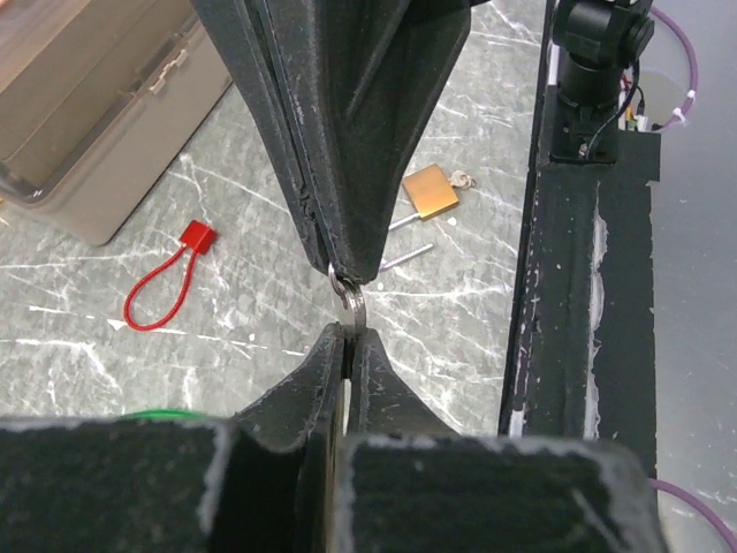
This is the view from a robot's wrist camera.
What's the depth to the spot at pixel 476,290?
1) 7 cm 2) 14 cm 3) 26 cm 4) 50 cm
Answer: 4
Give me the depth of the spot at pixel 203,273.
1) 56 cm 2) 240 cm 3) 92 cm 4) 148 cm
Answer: 1
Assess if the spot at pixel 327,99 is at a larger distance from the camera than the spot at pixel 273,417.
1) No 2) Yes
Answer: 2
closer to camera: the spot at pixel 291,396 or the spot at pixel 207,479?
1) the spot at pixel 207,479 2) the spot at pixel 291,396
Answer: 1
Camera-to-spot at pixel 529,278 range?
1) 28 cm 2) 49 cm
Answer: 2
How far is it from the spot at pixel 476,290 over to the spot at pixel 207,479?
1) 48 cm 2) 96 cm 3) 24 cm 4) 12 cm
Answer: 1
